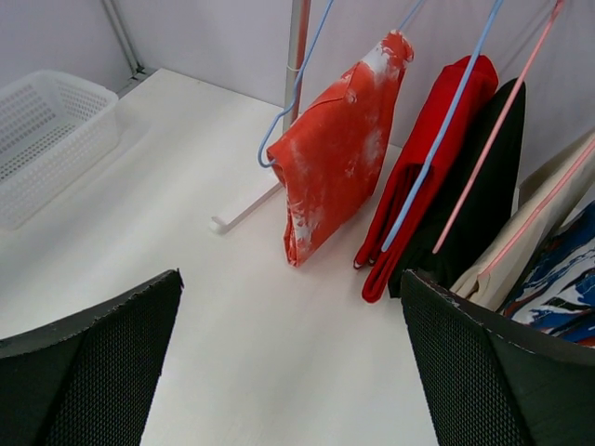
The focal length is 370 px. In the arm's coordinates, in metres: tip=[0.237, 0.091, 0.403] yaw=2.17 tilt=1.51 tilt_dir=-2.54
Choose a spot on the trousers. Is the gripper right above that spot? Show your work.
Trousers: at (337, 149)
Where the gripper would land: (297, 424)
Error right in the image ~ 0.054 m
Error up in the image ~ 0.281 m
Image right, in the arm's axes = (cos(yaw), sin(yaw)) = (cos(2.17), sin(2.17)) = (-0.564, 0.826)
Image up, in the arm's axes = (-sin(yaw), cos(yaw)) = (-0.826, -0.564)
Move = error right * image right + error up * image up = 0.054 * (-0.564, 0.826) + 0.281 * (-0.826, -0.564) = (-0.263, -0.114) m
Target = tip + move = (0.237, 0.091) + (-0.263, -0.114) = (-0.026, -0.023) m
Distance to move = sqrt((-0.263)**2 + (-0.114)**2) = 0.287 m
Lined up (within 0.02 m)? 0.287 >= 0.02, so no
